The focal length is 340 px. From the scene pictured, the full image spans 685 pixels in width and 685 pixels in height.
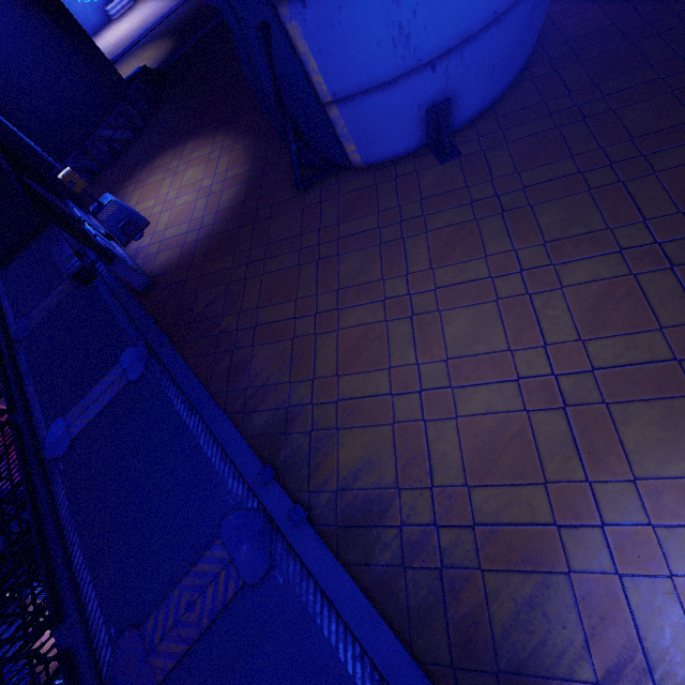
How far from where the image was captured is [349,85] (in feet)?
20.0

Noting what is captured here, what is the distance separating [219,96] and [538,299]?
45.1 ft

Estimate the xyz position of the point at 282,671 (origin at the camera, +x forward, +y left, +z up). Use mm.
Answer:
(4227, 746, -4061)

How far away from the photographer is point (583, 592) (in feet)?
11.6

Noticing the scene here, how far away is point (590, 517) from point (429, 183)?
6153mm

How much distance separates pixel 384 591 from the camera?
4.14 meters

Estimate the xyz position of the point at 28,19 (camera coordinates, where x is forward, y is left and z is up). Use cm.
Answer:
(1238, 1135, 1166)

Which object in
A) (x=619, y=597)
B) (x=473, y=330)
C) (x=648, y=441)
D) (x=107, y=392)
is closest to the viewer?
(x=619, y=597)

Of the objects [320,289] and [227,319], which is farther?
[227,319]

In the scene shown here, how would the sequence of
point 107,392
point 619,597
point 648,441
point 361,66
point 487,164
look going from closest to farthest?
point 619,597, point 648,441, point 361,66, point 487,164, point 107,392

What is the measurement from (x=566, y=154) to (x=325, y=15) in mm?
4682

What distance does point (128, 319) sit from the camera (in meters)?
8.66

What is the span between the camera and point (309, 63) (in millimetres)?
5945

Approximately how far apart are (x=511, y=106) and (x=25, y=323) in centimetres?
1419

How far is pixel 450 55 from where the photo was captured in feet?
19.2

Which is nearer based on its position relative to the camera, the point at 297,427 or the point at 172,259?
the point at 297,427

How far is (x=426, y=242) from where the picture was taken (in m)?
6.32

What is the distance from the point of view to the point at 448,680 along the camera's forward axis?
3.60m

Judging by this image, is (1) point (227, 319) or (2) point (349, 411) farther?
(1) point (227, 319)

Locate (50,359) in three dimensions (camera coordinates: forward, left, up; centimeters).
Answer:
(908, 773, -44)

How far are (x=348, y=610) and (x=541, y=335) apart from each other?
4.38 m

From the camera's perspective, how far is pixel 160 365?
749cm

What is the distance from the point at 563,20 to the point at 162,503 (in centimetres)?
1315
